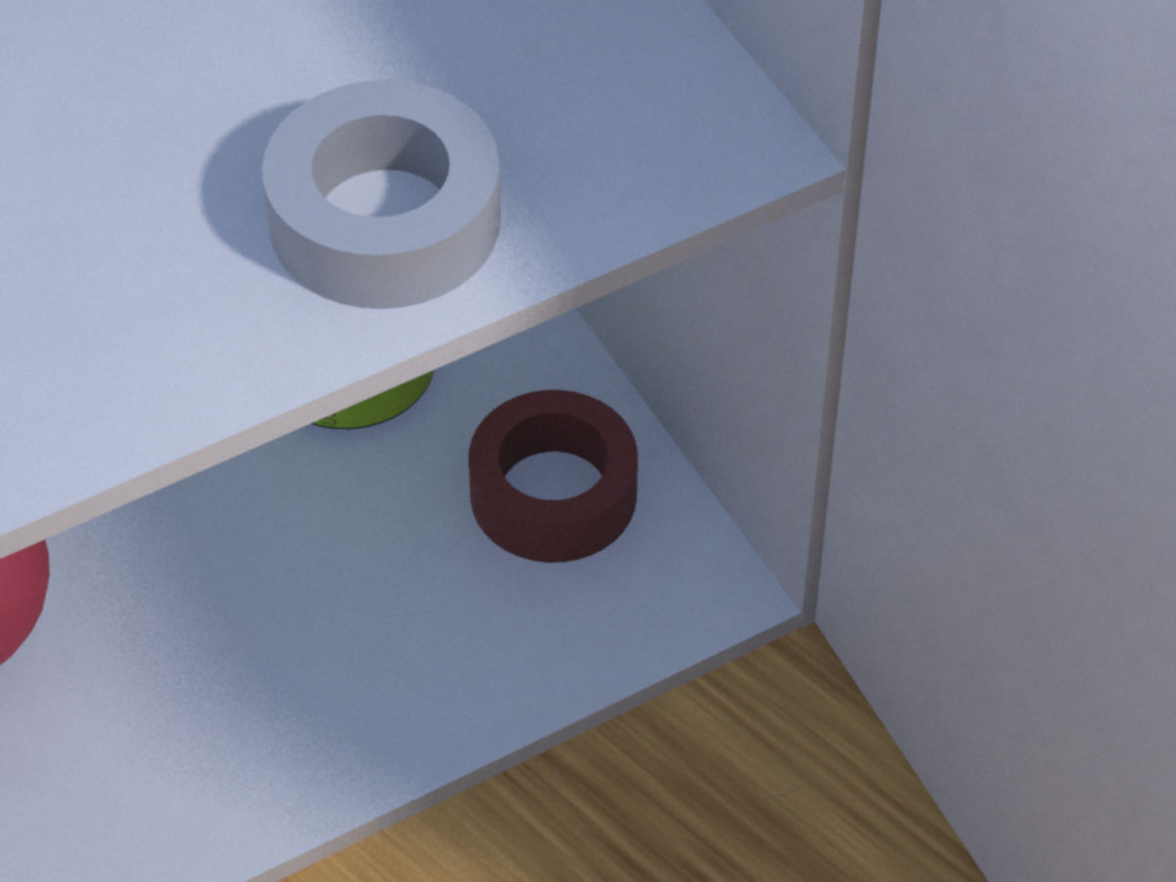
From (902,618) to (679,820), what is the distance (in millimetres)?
87

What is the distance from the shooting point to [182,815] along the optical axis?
84.3cm

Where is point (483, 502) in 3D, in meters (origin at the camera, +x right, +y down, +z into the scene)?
(-0.030, 0.018, 0.888)

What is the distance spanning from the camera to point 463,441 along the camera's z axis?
0.922 metres

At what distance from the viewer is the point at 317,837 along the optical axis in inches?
33.03

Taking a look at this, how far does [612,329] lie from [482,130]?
22.0 cm

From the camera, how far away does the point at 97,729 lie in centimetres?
86.0

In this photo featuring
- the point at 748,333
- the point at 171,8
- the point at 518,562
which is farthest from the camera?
the point at 518,562

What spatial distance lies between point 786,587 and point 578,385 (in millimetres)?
97

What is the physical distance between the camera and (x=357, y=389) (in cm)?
69.7

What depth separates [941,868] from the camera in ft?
2.763

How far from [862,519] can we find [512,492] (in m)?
0.116

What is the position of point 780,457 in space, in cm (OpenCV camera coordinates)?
(5.3, 0.4, 84.9)

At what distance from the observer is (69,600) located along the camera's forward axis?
34.91 inches

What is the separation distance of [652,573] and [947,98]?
0.250 metres

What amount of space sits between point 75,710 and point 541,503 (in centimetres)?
14.5

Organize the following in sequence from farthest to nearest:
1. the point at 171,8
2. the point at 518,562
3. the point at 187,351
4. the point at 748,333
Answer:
the point at 518,562, the point at 748,333, the point at 171,8, the point at 187,351

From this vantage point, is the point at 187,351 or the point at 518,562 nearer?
the point at 187,351

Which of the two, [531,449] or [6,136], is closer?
[6,136]

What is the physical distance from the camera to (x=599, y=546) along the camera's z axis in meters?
0.895

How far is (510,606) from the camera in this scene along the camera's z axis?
0.886 meters

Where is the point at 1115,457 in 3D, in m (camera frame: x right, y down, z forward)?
(0.115, 0.004, 0.667)

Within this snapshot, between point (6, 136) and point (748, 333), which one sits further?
point (748, 333)
